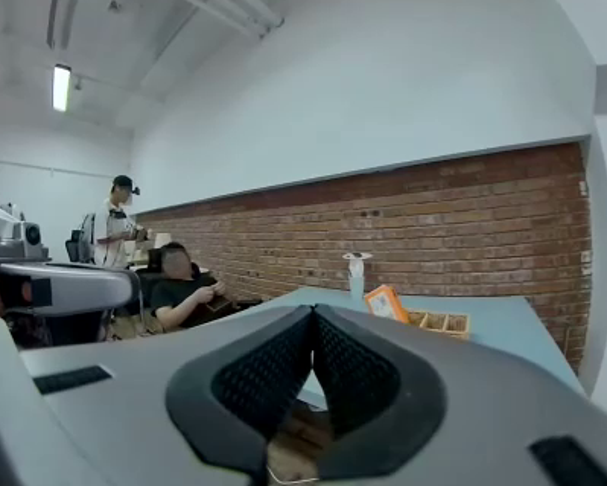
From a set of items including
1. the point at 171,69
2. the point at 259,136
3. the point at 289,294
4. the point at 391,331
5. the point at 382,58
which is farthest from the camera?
the point at 171,69

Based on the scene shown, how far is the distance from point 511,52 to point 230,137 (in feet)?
6.38

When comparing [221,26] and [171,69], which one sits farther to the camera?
[171,69]

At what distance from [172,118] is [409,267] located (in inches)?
125.03

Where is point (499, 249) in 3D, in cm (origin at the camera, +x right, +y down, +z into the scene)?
(88.1, 6.5, 85.3)

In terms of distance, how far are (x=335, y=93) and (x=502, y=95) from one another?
0.87 meters

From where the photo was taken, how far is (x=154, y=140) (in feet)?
9.61

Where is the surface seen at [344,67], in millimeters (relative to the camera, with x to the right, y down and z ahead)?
(232, -1000, 1069)

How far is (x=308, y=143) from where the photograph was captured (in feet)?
4.17

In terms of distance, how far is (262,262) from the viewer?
1.76 metres

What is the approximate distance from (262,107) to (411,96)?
1071mm

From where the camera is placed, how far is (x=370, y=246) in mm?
1240

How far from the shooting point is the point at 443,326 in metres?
0.62

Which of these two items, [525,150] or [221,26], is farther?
[221,26]

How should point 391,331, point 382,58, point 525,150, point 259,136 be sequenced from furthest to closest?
point 259,136 > point 382,58 > point 525,150 > point 391,331

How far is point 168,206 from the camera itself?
2.55 metres

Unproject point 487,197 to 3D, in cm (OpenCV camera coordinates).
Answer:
(84.3, -17.7, 86.0)

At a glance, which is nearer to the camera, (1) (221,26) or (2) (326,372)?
(2) (326,372)

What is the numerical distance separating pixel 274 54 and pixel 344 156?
1106mm

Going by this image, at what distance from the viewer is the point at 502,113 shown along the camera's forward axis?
66.3 centimetres

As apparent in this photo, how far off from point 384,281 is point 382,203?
16.46 inches

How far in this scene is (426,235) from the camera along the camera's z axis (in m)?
1.05

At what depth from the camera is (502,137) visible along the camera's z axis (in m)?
0.69
